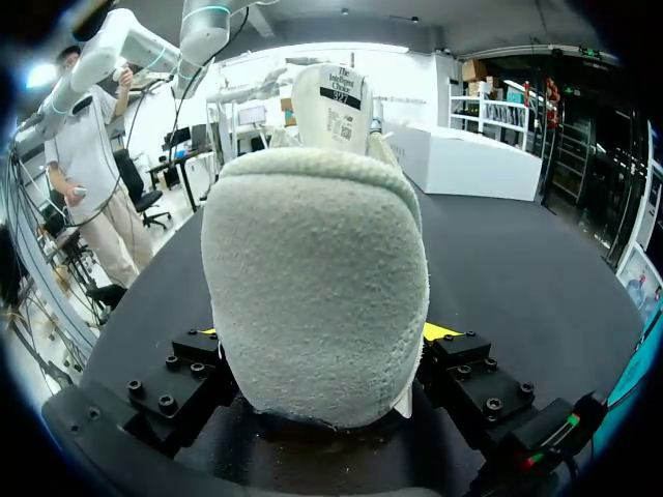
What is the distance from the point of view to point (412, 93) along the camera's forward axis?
3405mm

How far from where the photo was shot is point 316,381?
53 mm

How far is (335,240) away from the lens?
4.8cm

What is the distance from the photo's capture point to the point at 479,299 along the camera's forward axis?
147mm

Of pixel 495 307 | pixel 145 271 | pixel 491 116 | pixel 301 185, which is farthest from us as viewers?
pixel 491 116

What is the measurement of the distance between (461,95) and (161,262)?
561.0 centimetres

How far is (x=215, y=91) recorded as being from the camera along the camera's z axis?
4.120 feet

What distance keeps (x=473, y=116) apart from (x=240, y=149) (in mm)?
4637

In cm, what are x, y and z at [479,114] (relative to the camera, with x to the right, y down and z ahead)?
(272.2, -243.1, 288.7)

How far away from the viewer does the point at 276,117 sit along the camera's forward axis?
3593 millimetres

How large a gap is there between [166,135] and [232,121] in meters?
3.12

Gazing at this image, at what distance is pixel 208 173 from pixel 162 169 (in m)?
0.69

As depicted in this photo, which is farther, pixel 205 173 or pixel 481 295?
pixel 205 173

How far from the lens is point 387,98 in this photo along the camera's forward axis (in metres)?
3.23

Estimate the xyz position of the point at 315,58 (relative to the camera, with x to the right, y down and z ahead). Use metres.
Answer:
(-0.123, -1.266, 1.092)

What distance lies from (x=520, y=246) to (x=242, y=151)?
4491mm

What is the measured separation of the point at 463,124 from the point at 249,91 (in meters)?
4.42

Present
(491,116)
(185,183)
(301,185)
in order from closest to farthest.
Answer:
(301,185)
(185,183)
(491,116)

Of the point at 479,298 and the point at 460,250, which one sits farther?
the point at 460,250

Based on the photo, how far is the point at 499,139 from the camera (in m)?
2.83

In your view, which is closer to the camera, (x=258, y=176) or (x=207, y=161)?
(x=258, y=176)

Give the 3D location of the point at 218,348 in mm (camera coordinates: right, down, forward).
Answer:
(-44, 39, 68)

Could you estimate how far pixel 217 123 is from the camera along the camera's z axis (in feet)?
5.05
